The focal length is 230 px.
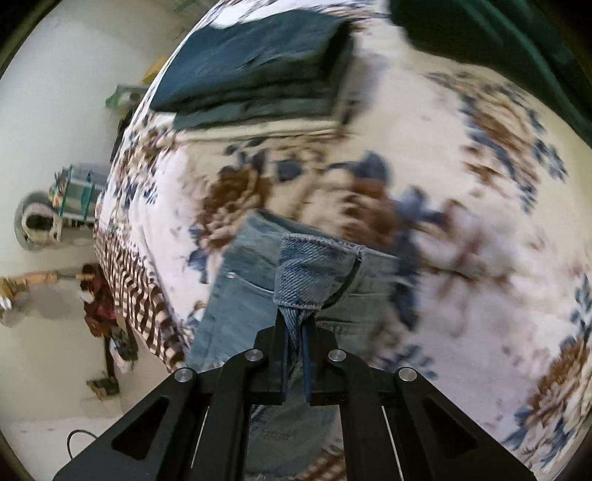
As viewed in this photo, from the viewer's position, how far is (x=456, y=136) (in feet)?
0.550

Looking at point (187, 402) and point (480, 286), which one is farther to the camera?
point (480, 286)

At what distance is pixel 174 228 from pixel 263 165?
0.207 m

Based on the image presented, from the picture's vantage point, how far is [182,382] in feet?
0.211

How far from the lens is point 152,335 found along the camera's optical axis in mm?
353

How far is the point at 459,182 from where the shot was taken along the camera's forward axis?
0.169 meters

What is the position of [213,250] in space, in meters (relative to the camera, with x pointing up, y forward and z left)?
(0.004, 0.315, 0.116)

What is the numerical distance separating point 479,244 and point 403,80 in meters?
0.209

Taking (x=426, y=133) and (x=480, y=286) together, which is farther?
(x=426, y=133)

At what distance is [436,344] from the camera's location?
0.175 metres

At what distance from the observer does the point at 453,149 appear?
0.561 ft

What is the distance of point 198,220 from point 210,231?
37 mm

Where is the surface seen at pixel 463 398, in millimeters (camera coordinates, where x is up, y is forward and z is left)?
(-154, 152, -180)

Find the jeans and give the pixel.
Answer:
(241,281)

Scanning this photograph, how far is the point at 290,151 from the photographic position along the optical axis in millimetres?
265

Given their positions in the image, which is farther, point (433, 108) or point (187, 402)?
point (433, 108)

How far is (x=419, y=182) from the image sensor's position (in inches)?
7.52

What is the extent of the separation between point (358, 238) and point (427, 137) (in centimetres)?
13.5

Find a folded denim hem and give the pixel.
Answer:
[314,274]
